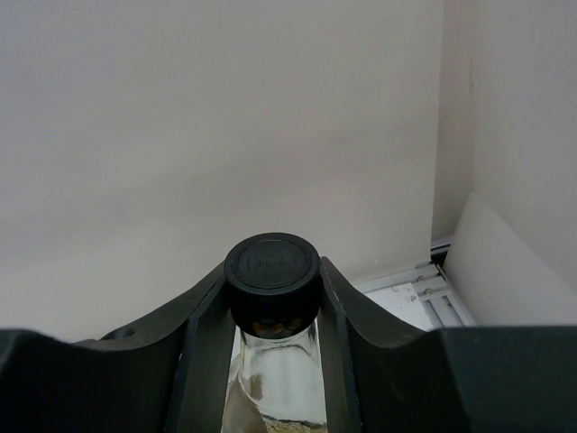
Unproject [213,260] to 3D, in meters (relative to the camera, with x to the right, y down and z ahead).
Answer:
(-0.125, 0.067, 0.581)

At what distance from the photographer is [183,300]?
97mm

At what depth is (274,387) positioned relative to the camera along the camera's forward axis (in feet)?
0.455

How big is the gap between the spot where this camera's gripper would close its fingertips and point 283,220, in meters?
0.406

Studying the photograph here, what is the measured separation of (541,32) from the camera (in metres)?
0.331

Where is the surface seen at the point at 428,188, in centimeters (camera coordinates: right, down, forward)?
(21.9, -4.8, 56.1)

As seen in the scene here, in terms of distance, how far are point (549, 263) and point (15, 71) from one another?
0.642m

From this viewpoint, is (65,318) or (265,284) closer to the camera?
(265,284)

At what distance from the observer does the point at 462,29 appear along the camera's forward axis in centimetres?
42.5

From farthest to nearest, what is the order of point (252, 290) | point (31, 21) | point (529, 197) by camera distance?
1. point (529, 197)
2. point (31, 21)
3. point (252, 290)

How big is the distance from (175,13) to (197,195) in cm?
22.6

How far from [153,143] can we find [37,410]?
1.484 feet

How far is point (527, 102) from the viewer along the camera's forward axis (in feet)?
1.234

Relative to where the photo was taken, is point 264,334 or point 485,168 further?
point 485,168

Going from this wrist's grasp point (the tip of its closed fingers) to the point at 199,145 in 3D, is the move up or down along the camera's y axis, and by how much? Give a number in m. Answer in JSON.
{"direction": "up", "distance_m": 0.114}

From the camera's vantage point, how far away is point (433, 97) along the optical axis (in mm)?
470

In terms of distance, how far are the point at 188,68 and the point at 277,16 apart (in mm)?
114

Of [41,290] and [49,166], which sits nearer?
[49,166]

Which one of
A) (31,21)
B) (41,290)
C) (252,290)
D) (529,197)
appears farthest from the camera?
(41,290)

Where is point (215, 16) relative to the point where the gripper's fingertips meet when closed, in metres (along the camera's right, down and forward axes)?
(-0.075, -0.236, 0.230)

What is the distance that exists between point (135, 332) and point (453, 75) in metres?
0.495

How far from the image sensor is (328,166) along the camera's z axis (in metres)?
0.509

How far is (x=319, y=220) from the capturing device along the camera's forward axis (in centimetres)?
56.6

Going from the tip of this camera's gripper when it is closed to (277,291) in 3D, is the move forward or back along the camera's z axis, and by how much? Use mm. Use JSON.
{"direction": "back", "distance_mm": 42}

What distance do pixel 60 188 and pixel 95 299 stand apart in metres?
0.216

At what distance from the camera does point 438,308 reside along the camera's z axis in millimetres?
597

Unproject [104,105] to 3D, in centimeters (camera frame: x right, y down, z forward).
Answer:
(-21.7, -13.2, 41.2)
